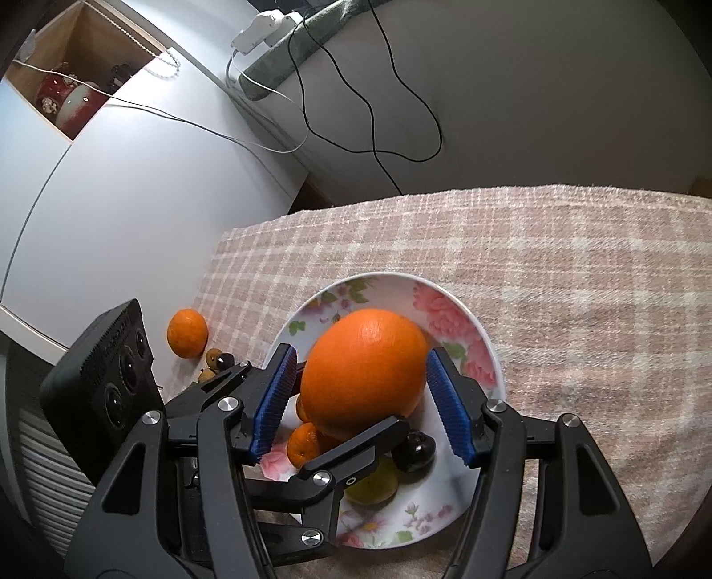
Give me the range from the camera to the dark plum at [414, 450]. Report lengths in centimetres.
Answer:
Approximately 12.1 cm.
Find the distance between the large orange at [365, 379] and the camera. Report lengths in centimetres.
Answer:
Approximately 10.1 cm.
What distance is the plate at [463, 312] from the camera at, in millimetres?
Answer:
Approximately 134 mm.
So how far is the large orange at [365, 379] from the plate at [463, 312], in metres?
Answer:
Approximately 0.065 m.
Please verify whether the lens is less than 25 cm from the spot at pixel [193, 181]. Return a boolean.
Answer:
False
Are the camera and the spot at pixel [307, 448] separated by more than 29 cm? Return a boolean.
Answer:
False
